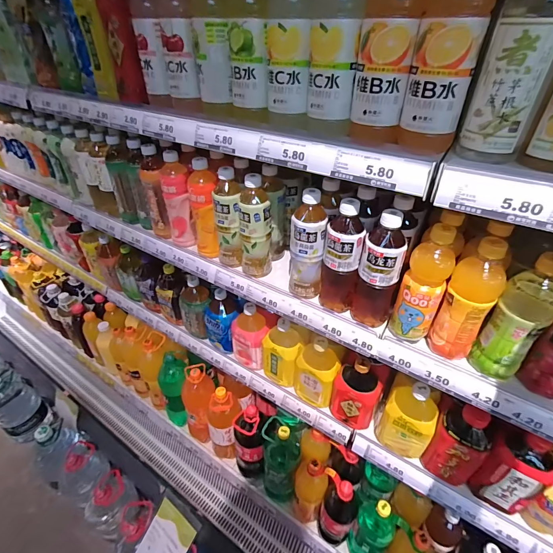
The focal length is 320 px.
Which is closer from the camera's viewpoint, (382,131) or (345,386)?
(382,131)

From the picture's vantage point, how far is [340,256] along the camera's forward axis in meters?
0.51

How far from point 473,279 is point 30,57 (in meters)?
0.95

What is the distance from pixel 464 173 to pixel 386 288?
21.6 centimetres

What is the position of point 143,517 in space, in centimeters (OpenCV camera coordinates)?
(-40.4, 73.0, 100.6)

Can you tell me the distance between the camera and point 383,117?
387mm

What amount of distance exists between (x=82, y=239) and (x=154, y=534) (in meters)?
0.92

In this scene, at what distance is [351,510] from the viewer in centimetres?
78.2

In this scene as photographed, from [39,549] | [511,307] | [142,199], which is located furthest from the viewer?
[39,549]

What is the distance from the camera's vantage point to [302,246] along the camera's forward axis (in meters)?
0.55

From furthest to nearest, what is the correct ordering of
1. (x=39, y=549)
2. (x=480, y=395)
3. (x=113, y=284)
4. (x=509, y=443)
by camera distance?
(x=39, y=549) > (x=113, y=284) > (x=509, y=443) > (x=480, y=395)

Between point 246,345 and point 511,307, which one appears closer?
point 511,307

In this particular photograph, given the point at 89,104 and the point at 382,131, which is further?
the point at 89,104

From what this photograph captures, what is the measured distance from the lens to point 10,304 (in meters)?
1.69

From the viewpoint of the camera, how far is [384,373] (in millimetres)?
712

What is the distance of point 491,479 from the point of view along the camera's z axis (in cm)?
58.8

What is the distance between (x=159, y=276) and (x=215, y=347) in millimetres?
262

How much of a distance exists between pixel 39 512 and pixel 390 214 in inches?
65.71

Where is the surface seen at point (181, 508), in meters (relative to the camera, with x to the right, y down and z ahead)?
(-0.267, 0.647, 0.925)

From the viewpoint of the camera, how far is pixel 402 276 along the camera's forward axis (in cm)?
50.1

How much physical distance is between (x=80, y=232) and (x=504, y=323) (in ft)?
3.92

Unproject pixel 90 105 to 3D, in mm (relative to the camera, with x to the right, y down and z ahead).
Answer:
(-360, -334, 607)

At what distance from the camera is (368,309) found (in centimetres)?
54.4
